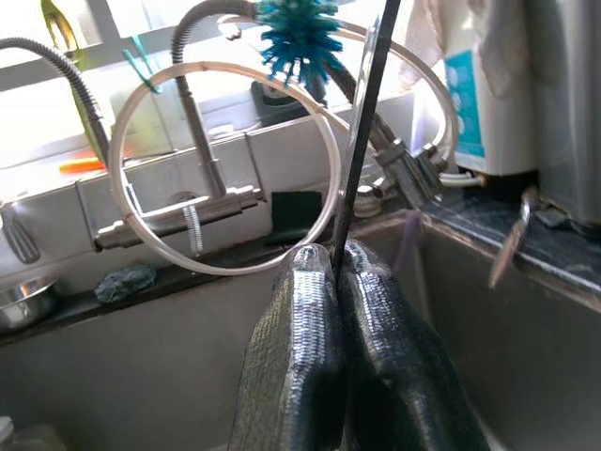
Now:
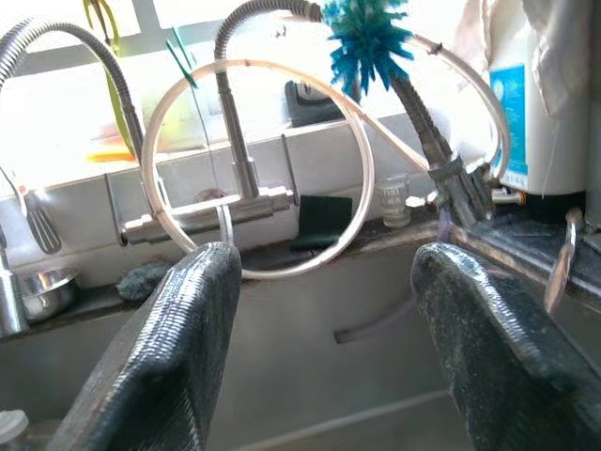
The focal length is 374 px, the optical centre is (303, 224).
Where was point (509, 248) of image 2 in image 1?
[468, 229]
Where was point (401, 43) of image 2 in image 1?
[329, 34]
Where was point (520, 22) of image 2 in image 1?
[464, 8]
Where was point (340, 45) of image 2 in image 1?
[272, 40]
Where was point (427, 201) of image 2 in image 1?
[374, 186]
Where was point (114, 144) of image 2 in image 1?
[85, 154]
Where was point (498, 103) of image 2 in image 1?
[443, 88]
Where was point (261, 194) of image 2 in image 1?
[228, 192]
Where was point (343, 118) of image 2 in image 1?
[307, 115]
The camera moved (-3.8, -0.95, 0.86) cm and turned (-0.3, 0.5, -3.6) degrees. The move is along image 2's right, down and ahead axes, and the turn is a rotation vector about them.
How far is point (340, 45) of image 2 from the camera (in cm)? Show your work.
Match in image 1: (272, 40)
Lens distortion: small
With the camera's turn undone = (272, 40) rotated by (0.3, -0.5, 3.6) degrees = (280, 36)
Shift in x = 280 - 340 = -60 px
Pixels from centre = 280 - 303 = -23 px
Depth = (focal length * move right - pixels from centre * move ahead) / shift = (374 * (-3.8) - (-23) * 0.86) / (-60) = (-1421.2 - (-19.78)) / (-60) = -1401.42 / (-60) = 23.4 cm
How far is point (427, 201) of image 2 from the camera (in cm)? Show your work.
Match in image 1: (374, 186)
Lens distortion: small
With the camera's turn undone = (374, 186) rotated by (0.3, -0.5, 3.6) degrees = (373, 189)
Shift in x = 373 - 427 = -54 px
Pixels from centre = 373 - 303 = 70 px
Depth = (focal length * move right - pixels from centre * move ahead) / shift = (374 * (-3.8) - 70 * 0.86) / (-54) = (-1421.2 - 60.2) / (-54) = -1481.4 / (-54) = 27.4 cm
